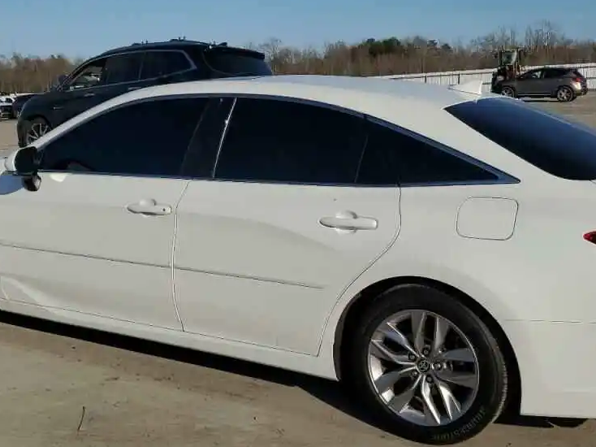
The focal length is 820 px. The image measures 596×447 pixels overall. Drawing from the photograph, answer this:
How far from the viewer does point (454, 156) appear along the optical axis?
3.63 meters

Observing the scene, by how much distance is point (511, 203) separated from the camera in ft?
11.2

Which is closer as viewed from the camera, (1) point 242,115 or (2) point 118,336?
(1) point 242,115

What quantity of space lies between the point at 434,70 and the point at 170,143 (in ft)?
221

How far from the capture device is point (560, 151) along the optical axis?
12.2ft

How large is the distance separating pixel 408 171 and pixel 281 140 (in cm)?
72

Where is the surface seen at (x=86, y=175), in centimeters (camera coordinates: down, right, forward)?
(-27, -120, 470)

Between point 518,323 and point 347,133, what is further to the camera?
point 347,133

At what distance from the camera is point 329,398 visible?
4.21 metres

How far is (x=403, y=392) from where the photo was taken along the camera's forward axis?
3.69 meters

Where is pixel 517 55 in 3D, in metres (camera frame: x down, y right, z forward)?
(-10.71, 14.09, 52.69)

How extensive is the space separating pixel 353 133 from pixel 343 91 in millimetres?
275

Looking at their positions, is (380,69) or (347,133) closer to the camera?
(347,133)

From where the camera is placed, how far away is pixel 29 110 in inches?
565

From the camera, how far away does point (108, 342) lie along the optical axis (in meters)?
5.09

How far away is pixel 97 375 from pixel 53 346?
24.3 inches

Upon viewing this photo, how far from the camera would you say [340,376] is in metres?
3.90

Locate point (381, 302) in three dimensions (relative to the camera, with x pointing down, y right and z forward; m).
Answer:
(0.36, 0.38, 3.66)

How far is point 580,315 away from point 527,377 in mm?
354

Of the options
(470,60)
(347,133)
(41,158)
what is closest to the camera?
(347,133)

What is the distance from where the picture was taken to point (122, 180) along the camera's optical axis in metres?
4.53

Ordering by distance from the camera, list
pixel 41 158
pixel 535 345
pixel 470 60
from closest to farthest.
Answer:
pixel 535 345 < pixel 41 158 < pixel 470 60

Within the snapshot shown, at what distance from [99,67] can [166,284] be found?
10349 mm
